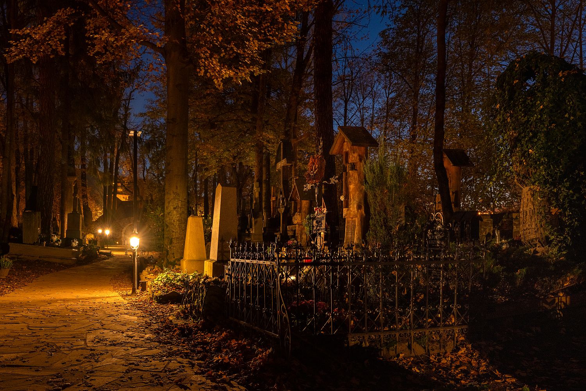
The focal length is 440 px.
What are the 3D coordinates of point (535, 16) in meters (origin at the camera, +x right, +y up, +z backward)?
(11.52, 8.50, -21.09)

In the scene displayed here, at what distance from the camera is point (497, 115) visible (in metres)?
11.8

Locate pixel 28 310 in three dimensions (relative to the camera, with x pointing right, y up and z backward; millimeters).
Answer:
(-5397, -2342, -9062)

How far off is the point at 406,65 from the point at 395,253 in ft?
78.2

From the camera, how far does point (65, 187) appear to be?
945 inches

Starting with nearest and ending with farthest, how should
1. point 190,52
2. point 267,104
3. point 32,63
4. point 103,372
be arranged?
point 103,372 < point 190,52 < point 32,63 < point 267,104

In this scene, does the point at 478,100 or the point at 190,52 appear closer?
the point at 190,52

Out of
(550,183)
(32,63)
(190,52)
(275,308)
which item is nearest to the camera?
(275,308)

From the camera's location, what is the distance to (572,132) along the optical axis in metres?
9.95

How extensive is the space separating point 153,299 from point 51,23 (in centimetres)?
982

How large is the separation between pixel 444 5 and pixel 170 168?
38.5 ft

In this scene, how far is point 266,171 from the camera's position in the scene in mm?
28109

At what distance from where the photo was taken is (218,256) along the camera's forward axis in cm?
1117

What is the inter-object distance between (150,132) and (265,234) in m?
21.0

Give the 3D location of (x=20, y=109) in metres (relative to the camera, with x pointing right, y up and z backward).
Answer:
(-16.43, 5.17, -26.77)

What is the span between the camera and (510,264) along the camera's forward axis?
32.2 feet

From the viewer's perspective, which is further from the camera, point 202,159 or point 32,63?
point 202,159

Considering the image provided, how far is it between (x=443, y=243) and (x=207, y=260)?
591cm

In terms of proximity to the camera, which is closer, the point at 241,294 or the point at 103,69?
the point at 241,294

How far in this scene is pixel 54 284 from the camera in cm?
1335

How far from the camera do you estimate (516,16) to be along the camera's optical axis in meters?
23.4

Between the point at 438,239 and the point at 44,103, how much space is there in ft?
59.3

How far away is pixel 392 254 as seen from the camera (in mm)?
7797
